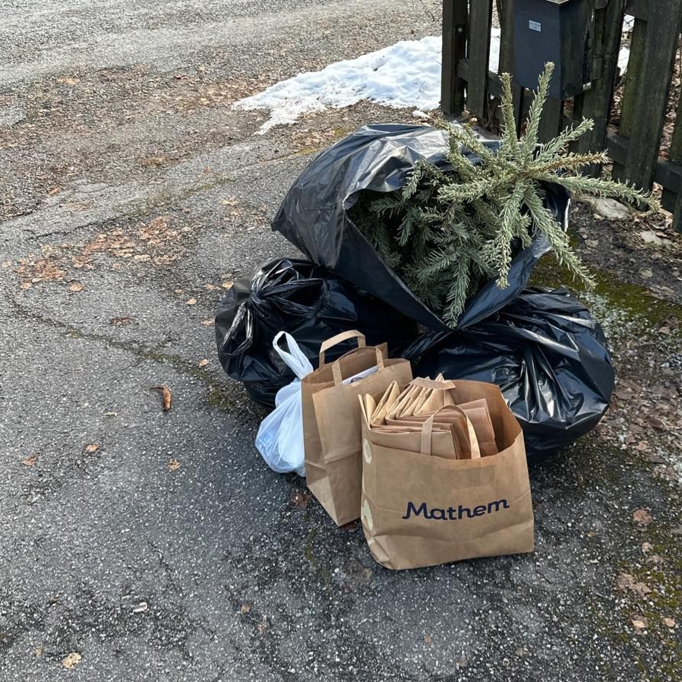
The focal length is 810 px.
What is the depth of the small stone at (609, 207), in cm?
415.2
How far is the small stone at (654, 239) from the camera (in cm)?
388.9
